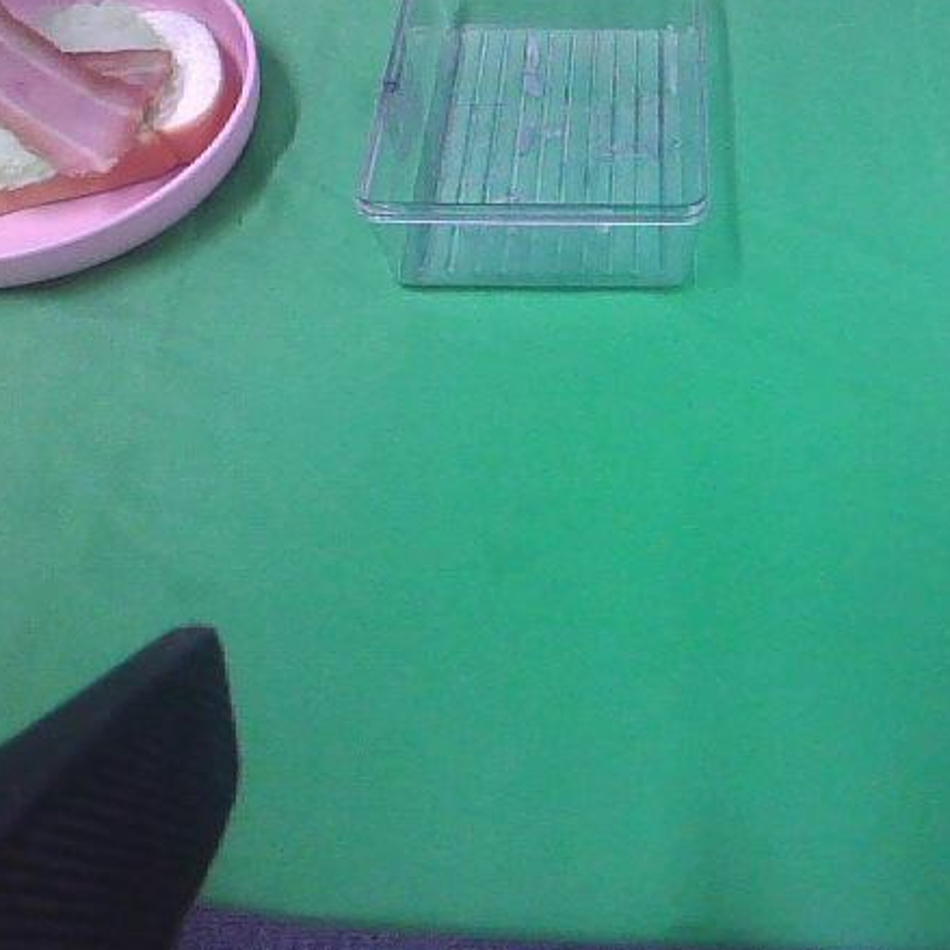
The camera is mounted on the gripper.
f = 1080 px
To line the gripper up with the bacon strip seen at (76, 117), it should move 21.8 cm to the left and 2.2 cm up.
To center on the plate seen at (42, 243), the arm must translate left.
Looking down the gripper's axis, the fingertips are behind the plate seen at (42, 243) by 32.2 cm.
